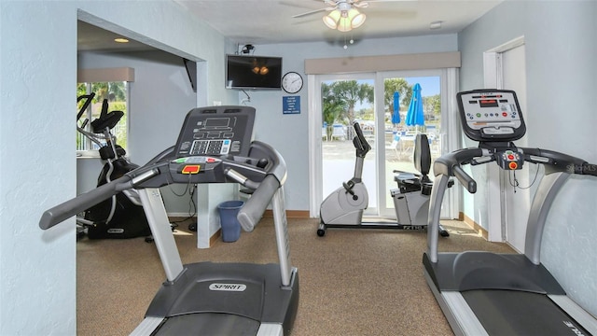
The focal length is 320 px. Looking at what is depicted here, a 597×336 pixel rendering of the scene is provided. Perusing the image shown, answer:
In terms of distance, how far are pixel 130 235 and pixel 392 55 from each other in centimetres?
384

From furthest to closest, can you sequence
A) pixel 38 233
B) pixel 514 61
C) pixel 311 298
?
pixel 514 61
pixel 311 298
pixel 38 233

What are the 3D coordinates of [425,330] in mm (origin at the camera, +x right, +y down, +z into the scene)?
(751, 960, 1881)

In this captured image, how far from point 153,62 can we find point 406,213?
12.7 feet

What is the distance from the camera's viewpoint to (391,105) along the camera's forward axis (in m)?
4.26

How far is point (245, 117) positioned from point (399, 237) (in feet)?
8.20

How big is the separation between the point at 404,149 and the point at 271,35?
88.8 inches

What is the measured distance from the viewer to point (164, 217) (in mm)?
1929

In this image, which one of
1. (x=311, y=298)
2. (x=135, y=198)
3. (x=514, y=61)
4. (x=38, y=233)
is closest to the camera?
(x=38, y=233)

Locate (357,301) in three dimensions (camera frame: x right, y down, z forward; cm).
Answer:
(41, 93, 222)

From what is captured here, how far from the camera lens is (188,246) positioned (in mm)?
3352

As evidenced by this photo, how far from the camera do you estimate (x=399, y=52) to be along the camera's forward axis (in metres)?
4.14

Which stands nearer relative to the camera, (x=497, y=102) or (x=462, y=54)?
(x=497, y=102)

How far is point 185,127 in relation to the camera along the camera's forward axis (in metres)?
1.78

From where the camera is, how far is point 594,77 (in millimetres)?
1849

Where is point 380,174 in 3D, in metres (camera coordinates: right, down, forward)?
(1.10, 0.08, 4.28)

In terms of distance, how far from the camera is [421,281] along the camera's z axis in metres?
2.48

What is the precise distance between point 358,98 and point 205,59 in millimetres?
2069

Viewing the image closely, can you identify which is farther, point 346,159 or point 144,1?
point 346,159

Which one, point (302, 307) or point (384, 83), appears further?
point (384, 83)

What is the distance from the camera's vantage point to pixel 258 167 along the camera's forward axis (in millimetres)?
1604

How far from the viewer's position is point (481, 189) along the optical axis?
11.4ft

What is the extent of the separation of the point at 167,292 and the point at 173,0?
91.0 inches
